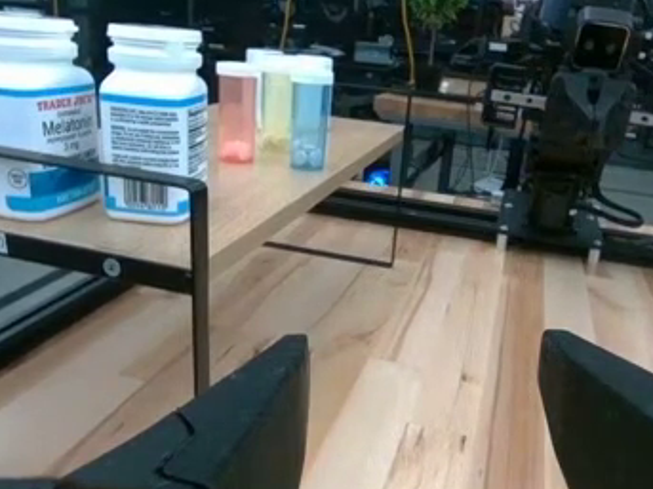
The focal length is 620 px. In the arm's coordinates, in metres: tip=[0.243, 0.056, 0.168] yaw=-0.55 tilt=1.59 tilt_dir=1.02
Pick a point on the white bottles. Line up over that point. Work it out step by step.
White bottles: pixel (58, 111)
Going straight down, the gripper lands: below the picture
Gap right in the picture ≈ -0.144 m
Gap up in the picture ≈ 0.166 m
Picture right, in the arm's axes = (cos(yaw), sin(yaw)) = (cos(-0.55), sin(-0.55)) = (0.853, -0.523)
Picture up, in the arm's axes = (-sin(yaw), cos(yaw)) = (0.523, 0.853)
Move = gap right × picture right + gap up × picture up = -0.144 × (0.853, -0.523) + 0.166 × (0.523, 0.853) = (-0.036, 0.217) m
New position = tip + move = (0.243, 0.056) + (-0.036, 0.217) = (0.207, 0.273) m
Length of the move = √((-0.036)² + 0.217²) = 0.220 m
Lined up before the move (within 0.02 m)? 0.220 ≥ 0.02, so no
